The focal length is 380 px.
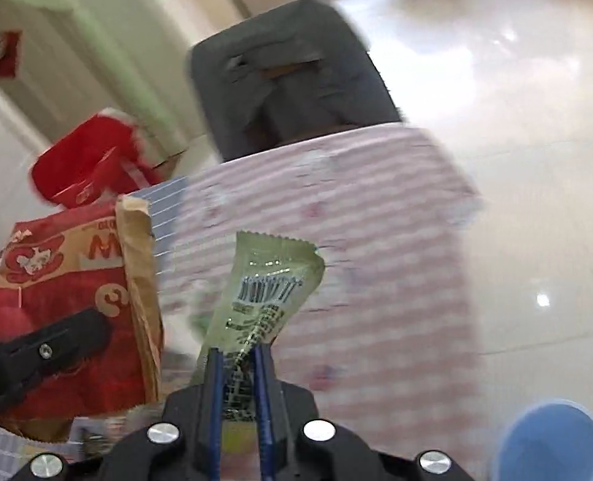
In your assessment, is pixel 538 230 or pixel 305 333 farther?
pixel 538 230

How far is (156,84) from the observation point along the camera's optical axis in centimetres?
211.7

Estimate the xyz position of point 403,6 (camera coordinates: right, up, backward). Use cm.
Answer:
(98.2, 197.5, -267.8)

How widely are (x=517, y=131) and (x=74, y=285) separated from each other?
5.467ft

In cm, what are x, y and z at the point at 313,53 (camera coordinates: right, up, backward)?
(5.9, 49.1, -90.7)

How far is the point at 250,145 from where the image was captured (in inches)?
45.92

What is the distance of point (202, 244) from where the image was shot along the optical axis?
1.560ft

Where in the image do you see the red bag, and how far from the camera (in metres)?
[62,288], 0.146 metres

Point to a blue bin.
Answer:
(547, 473)

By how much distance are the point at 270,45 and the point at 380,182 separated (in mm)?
709

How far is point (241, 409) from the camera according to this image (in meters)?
0.12

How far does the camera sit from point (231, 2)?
2906 mm

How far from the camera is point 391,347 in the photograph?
29.5cm

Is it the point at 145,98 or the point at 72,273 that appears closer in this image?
the point at 72,273

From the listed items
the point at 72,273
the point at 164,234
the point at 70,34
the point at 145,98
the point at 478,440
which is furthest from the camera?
the point at 145,98

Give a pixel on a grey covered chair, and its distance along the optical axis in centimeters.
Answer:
(286, 81), 103.0 centimeters

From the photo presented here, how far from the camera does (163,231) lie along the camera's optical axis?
532 mm

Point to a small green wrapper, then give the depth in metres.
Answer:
[262, 296], 0.130 metres

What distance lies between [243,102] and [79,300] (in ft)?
3.28

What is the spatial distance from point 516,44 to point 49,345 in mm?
2508

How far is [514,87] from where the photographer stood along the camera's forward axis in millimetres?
1532
